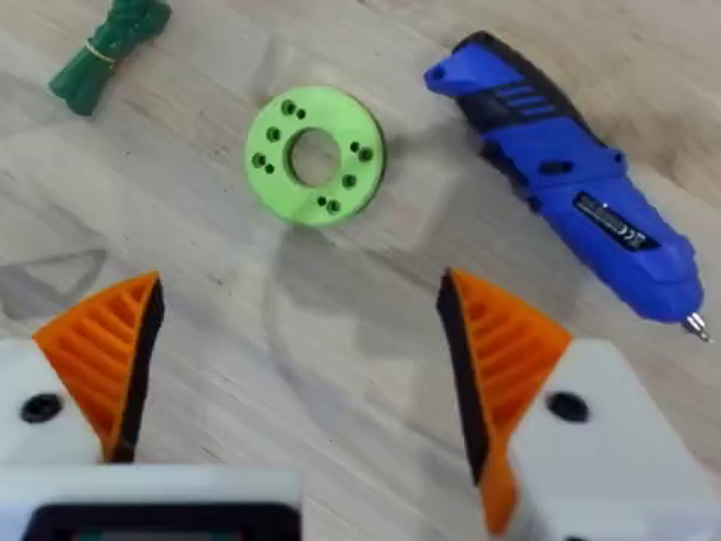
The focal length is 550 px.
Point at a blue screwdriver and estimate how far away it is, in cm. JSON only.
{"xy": [570, 172], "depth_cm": 30.7}
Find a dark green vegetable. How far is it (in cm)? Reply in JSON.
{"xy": [110, 54], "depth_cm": 36.7}
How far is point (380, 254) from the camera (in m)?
0.375
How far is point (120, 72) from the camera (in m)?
0.387
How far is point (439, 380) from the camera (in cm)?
38.4
